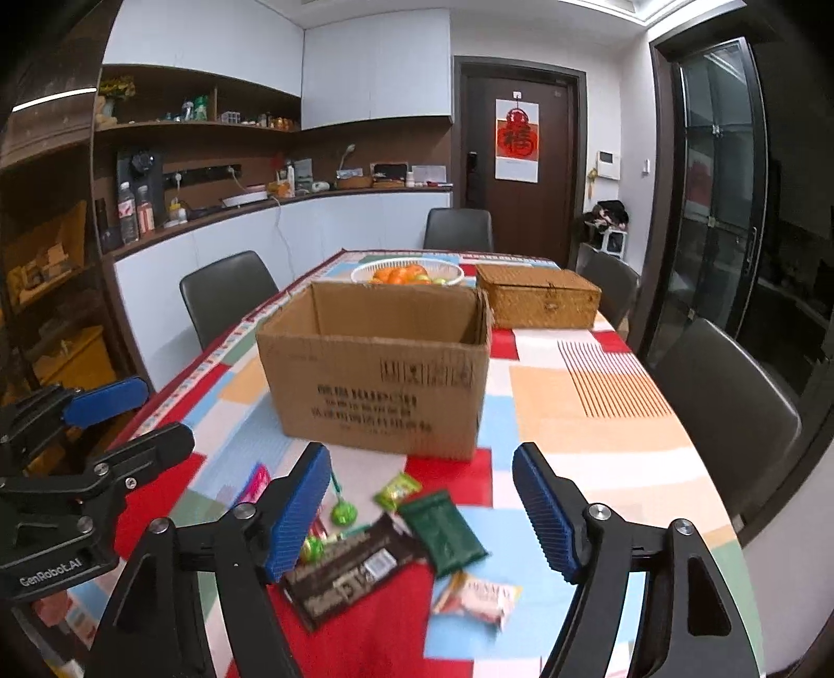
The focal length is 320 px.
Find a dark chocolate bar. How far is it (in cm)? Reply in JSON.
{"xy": [355, 569], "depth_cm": 22.2}
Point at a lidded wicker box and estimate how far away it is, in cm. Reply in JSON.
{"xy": [537, 303], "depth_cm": 60.4}
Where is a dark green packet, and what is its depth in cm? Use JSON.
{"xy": [443, 527], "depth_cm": 26.5}
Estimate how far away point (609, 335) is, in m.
0.612
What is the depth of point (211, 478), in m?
0.305
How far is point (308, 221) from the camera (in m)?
1.846
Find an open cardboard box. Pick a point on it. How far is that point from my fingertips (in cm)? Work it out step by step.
Where the fingertips would meet: pixel (424, 448), depth ≈ 12.9 cm
Open cardboard box: pixel (376, 365), depth ≈ 28.6 cm
Ahead = object depth − fingertip depth = 28.6 − 12.9 = 15.7 cm
Right of the fingertips ≈ -4.2 cm
Down from the fingertips ≈ -3.1 cm
Total distance = √(ahead² + right² + down²) = √(15.7² + (-4.2)² + (-3.1)²) = 16.5 cm
